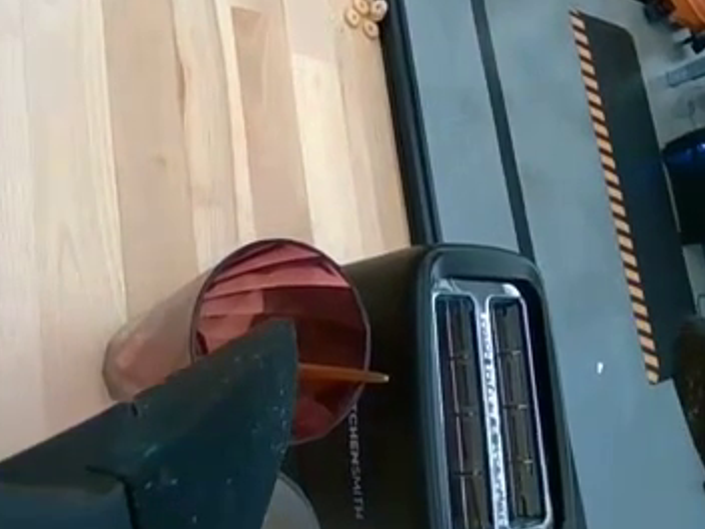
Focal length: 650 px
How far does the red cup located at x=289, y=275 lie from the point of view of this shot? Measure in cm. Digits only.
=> 32.0
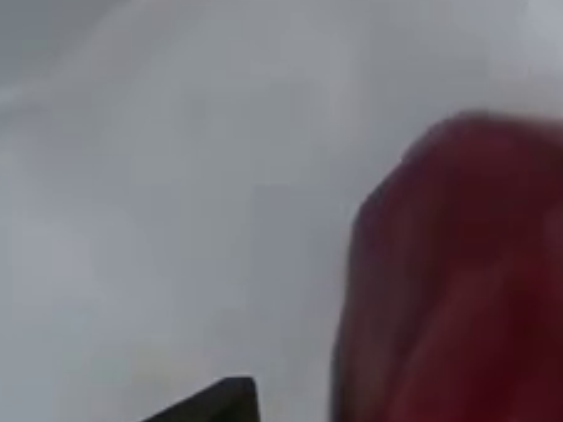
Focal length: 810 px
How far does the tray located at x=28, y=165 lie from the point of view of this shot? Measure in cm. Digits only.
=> 17.0
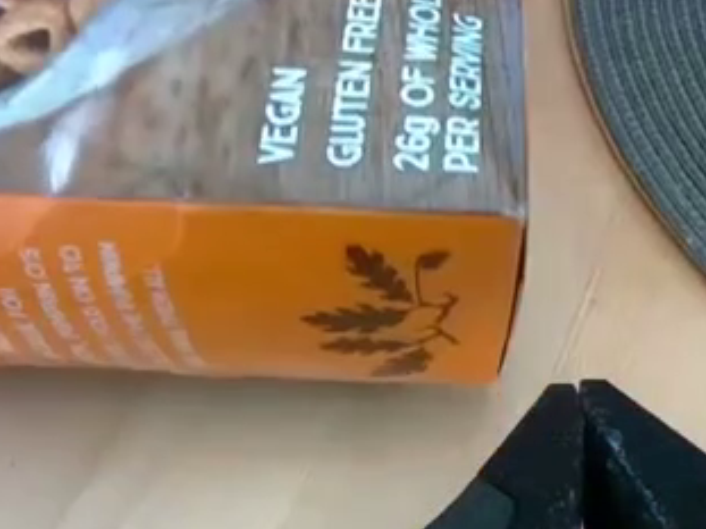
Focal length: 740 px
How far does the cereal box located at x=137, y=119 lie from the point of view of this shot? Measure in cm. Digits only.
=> 14.0
